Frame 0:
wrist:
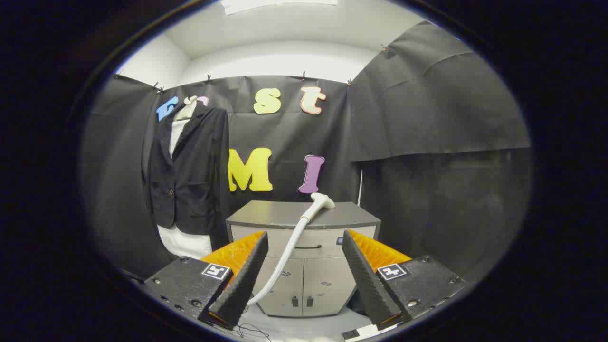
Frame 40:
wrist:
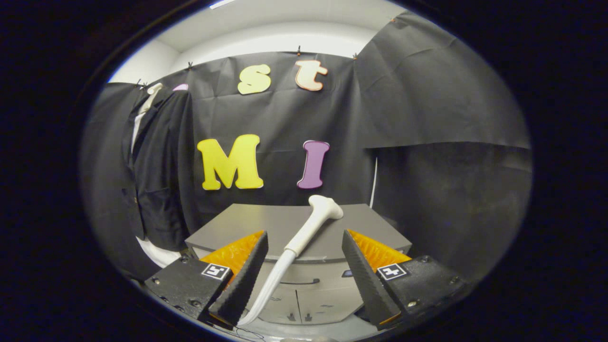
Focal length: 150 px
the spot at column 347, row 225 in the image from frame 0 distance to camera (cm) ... 44
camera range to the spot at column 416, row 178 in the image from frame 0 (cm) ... 51
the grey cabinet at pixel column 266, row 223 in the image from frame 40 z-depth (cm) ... 38
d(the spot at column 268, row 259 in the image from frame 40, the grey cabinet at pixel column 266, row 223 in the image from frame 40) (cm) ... 16
